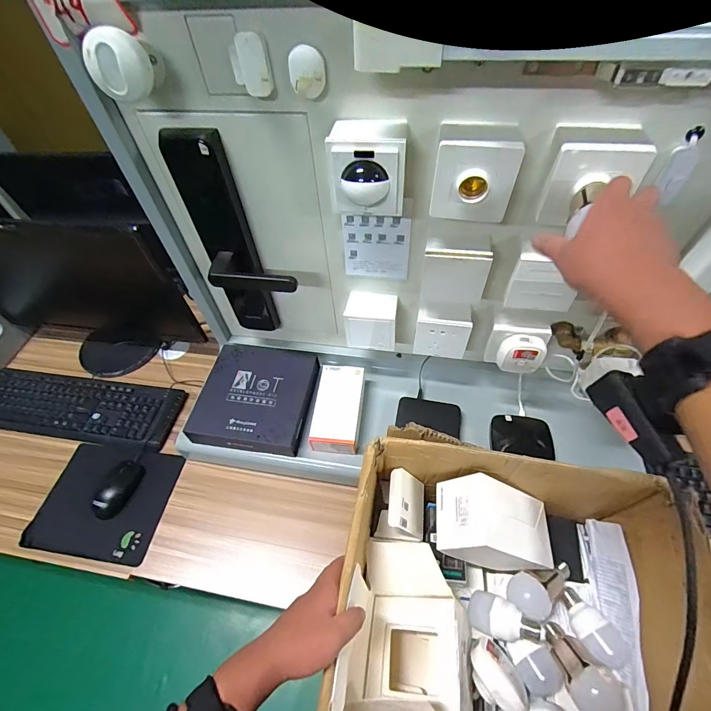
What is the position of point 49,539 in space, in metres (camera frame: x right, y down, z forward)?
(-0.577, 0.347, 0.707)

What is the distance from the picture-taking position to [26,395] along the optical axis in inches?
32.50

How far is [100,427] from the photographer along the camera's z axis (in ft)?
2.621

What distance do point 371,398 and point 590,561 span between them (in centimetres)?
44.0

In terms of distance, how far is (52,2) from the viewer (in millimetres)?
389

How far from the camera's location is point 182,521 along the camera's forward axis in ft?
2.289

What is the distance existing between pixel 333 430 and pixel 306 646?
13.35 inches

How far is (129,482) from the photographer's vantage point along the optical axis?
2.397ft

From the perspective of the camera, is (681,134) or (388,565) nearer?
(681,134)

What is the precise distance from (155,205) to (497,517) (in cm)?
66.4

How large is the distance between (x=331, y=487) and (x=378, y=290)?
42.2cm

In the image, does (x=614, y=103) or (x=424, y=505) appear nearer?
(x=614, y=103)

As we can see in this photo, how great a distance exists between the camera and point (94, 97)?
46.1cm

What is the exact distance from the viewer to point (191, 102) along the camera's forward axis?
45.8cm

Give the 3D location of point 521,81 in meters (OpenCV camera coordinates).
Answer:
(0.163, -0.270, 0.369)

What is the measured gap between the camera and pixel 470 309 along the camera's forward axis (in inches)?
24.78

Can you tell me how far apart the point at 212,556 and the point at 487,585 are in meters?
0.481

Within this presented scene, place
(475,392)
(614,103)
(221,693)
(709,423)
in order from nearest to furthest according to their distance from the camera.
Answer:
1. (709,423)
2. (221,693)
3. (614,103)
4. (475,392)

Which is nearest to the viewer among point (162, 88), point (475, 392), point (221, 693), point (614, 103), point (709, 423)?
point (709, 423)

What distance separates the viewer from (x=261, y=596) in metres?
0.694

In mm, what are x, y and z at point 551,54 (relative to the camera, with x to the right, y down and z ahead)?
(178, -273, 340)

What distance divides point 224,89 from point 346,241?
0.782 ft

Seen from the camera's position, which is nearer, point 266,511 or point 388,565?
point 388,565
